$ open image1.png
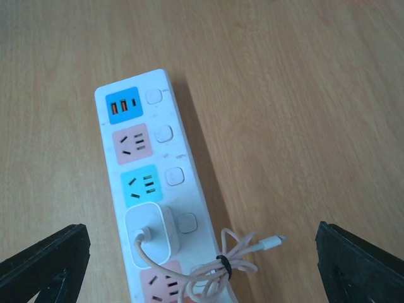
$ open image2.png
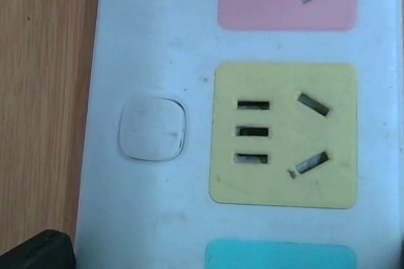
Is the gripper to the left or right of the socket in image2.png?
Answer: left
